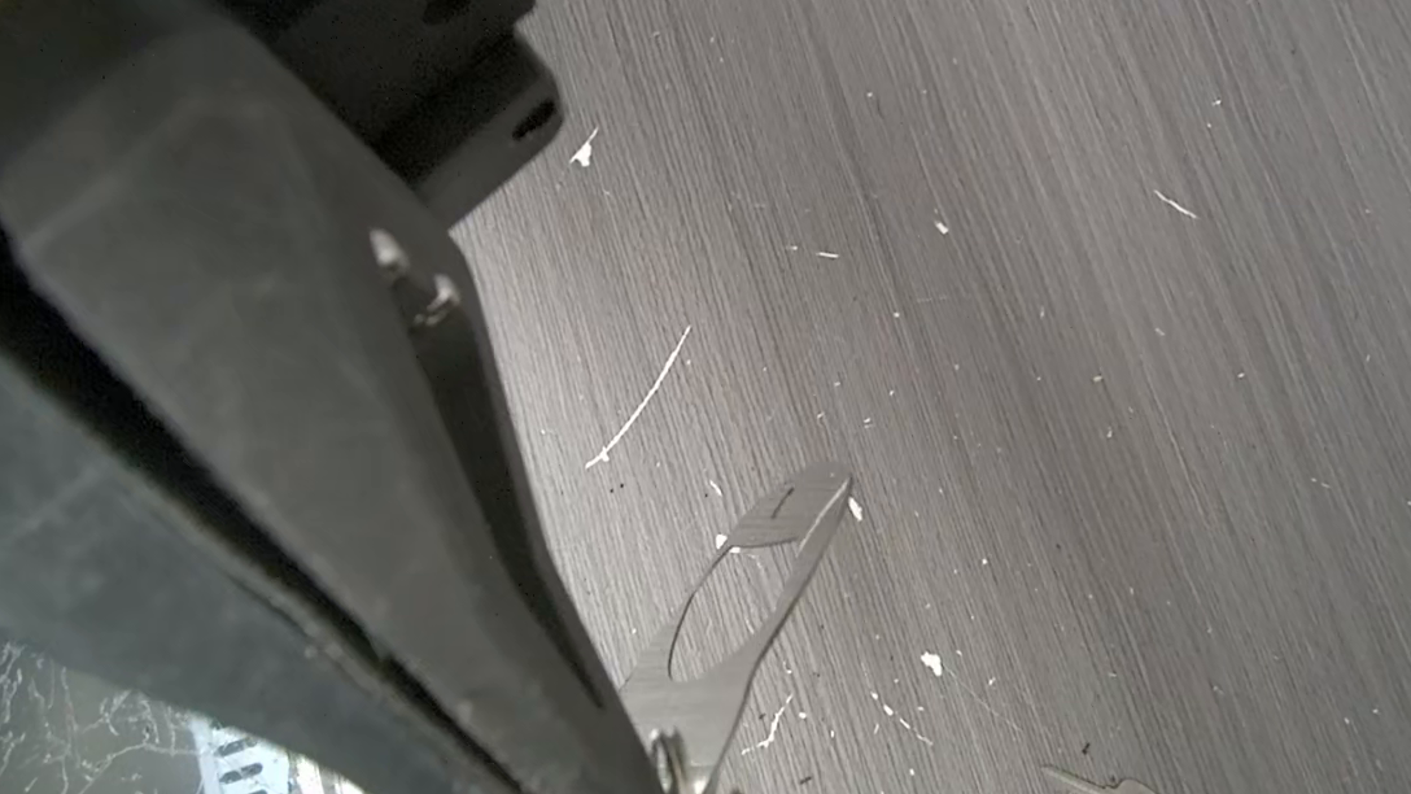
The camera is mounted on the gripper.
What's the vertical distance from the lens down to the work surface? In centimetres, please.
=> The camera is at 40.2cm.
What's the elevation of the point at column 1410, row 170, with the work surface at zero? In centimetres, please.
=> Its height is 0.0cm.
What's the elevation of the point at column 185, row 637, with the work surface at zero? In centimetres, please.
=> It's 32.7cm up.
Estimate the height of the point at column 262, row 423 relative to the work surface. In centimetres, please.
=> Its height is 33.2cm.
